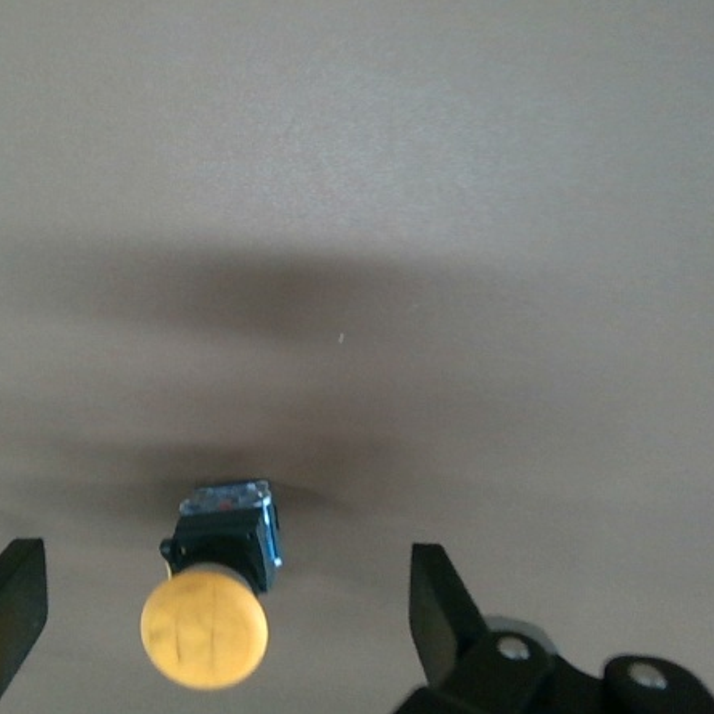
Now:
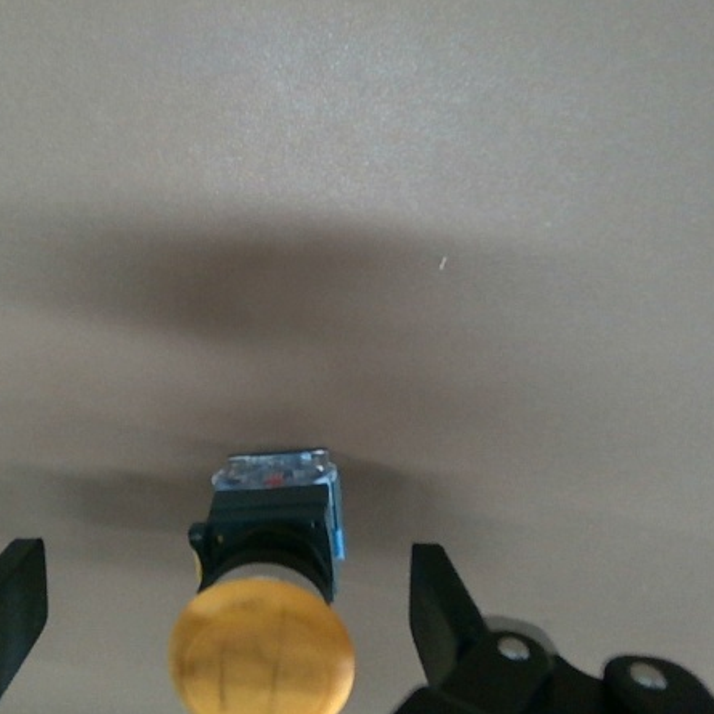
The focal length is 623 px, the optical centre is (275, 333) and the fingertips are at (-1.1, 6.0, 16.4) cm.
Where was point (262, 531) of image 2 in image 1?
[212, 542]
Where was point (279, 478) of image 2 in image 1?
[228, 504]
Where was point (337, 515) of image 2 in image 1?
[274, 528]
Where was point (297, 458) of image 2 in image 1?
[244, 487]
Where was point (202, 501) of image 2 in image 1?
[177, 523]
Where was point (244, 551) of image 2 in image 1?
[198, 557]
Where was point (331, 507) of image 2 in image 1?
[266, 524]
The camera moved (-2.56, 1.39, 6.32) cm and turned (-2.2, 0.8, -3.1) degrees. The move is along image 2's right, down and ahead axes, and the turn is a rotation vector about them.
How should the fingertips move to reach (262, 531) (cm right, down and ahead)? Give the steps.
Match in image 1: (212, 542)
Lens distortion: small
Corrected for the turn = (212, 542) rotated by (2.2, -0.8, 3.1) degrees = (194, 512)
Disparity in x = 194 − 262 = -68 px
Pixels from centre = 194 − 275 = -81 px
Depth = (focal length × move right − pixels from centre × move ahead) ÷ disparity = (623 × (-2.56) − (-81) × 6.32) ÷ (-68) = (-1594.88 − (-511.92)) ÷ (-68) = -1082.96 ÷ (-68) = 15.9 cm
Right of the camera = (x − centre x) × depth ÷ focal length = (262 − 275) × 15.9 ÷ 623 = -0.3 cm
Down from the camera = (y − centre y) × depth ÷ focal length = (531 − 333) × 15.9 ÷ 623 = 5.1 cm
From the fingertips = (right, down, depth) − fingertips = (-0.3, 5.1, 15.9) − (-1.1, 6.0, 16.4) = (0.8, -0.9, -0.5) cm
Between the fingers? yes
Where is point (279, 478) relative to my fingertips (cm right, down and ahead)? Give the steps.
Match in image 1: (228, 504)
Lens distortion: small
Corrected for the turn = (228, 504) rotated by (2.2, -0.8, 3.1) degrees = (211, 476)
Disparity in x = 211 − 279 = -68 px
Pixels from centre = 211 − 275 = -64 px
Depth = (focal length × move right − pixels from centre × move ahead) ÷ disparity = (623 × (-2.56) − (-64) × 6.32) ÷ (-68) = (-1594.88 − (-404.48)) ÷ (-68) = -1190.4 ÷ (-68) = 17.5 cm
Right of the camera = (x − centre x) × depth ÷ focal length = (279 − 275) × 17.5 ÷ 623 = 0.1 cm
Down from the camera = (y − centre y) × depth ÷ focal length = (478 − 333) × 17.5 ÷ 623 = 4.1 cm
From the fingertips = (right, down, depth) − fingertips = (0.1, 4.1, 17.5) − (-1.1, 6.0, 16.4) = (1.2, -1.9, 1.1) cm
Between the fingers? maybe
